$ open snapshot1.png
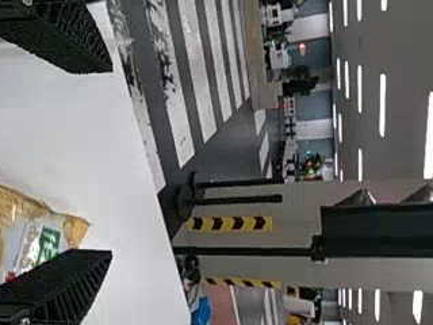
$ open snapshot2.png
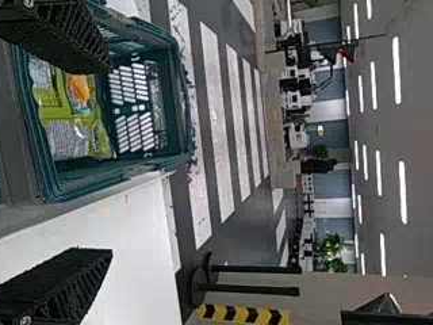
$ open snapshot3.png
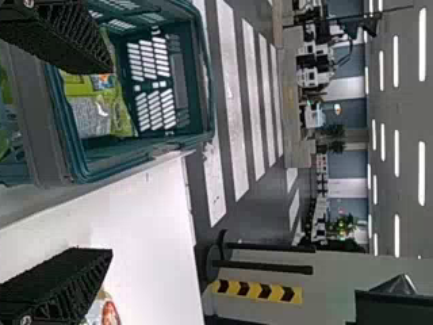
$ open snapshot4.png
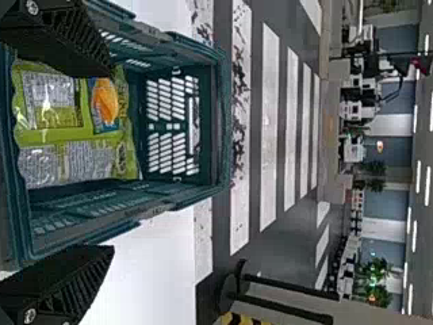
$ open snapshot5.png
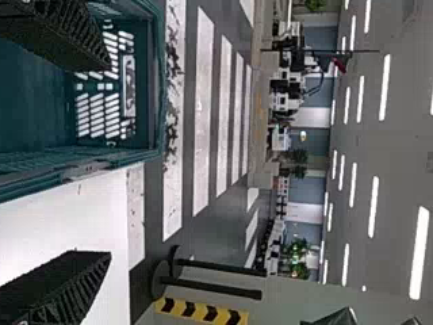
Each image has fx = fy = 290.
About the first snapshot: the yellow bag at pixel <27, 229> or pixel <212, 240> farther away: pixel <212, 240>
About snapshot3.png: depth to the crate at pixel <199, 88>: 0.48 meters
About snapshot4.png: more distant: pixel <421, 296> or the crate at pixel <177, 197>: pixel <421, 296>
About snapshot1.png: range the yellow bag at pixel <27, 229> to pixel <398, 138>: 5.71 meters
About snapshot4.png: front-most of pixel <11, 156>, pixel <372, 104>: pixel <11, 156>
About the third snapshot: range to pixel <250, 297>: 2.45 meters
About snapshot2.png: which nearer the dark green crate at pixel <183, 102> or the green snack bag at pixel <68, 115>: the green snack bag
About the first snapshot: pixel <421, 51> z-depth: 3.81 meters
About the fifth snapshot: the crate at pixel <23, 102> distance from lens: 0.39 meters
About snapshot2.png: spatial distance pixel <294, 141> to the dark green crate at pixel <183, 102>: 9.05 meters
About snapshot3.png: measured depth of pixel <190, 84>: 0.48 meters
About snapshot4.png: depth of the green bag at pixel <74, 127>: 0.34 meters
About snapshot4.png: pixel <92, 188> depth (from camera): 0.43 meters
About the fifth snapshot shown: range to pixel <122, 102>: 0.44 meters
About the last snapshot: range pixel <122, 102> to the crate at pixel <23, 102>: 0.13 meters
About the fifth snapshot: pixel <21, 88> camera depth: 0.39 meters
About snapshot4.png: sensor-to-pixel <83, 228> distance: 0.25 meters
